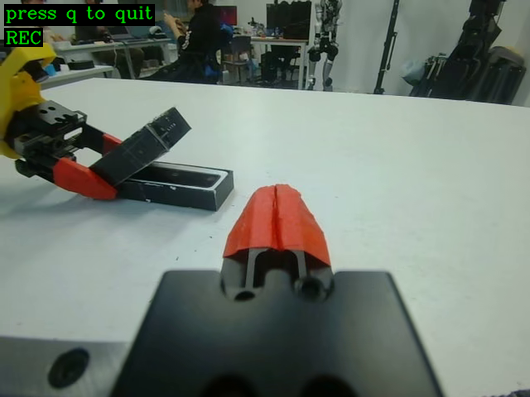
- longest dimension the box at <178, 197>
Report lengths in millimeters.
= 95
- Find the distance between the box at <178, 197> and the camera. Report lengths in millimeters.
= 229
